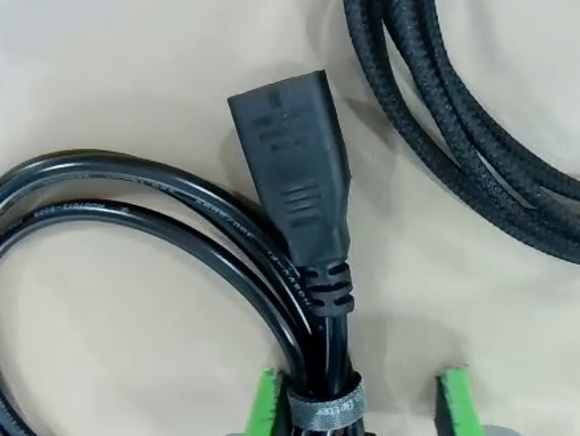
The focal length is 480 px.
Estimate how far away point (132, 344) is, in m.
0.145
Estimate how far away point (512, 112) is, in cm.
12.0
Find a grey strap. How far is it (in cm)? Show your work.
Location: (313, 415)
Edges: (290, 413), (363, 399)
Apparent size = √((363 - 290)² + (413 - 399)²) = 74 px
Physical size ≈ 2.2 cm
Distance = focal length × physical size / apparent size = 480 × 2.2 / 74 = 14.3 cm
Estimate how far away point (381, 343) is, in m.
0.145
